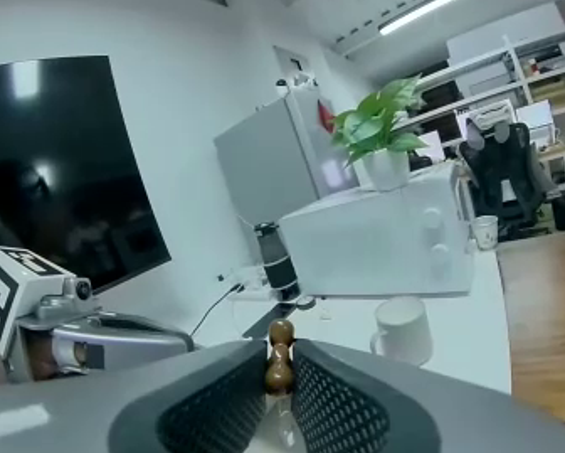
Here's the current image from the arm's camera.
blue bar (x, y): can't see any blue bar
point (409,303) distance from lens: 38.4 centimetres
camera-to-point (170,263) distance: 111.3 centimetres
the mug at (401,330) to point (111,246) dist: 70.7 centimetres
